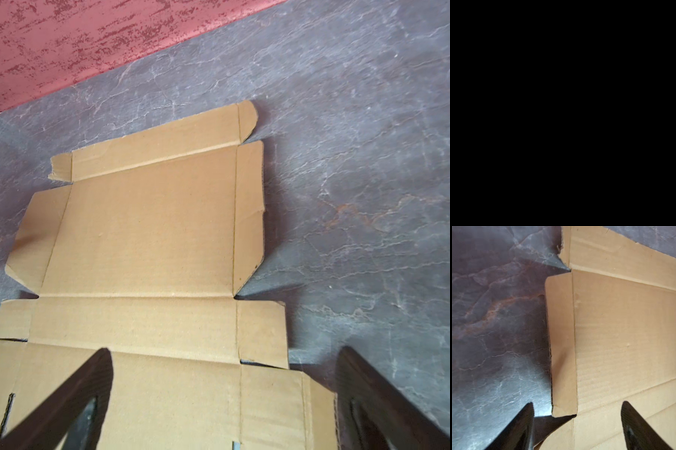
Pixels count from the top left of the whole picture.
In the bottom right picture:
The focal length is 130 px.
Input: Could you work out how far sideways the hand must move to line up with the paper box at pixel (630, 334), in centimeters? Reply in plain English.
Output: The lateral shift required before the jaws line up with the paper box at pixel (630, 334) is 8.3 centimeters right.
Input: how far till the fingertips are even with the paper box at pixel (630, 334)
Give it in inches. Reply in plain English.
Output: For the fingertips to be even with the paper box at pixel (630, 334), the arm must advance 4.4 inches.
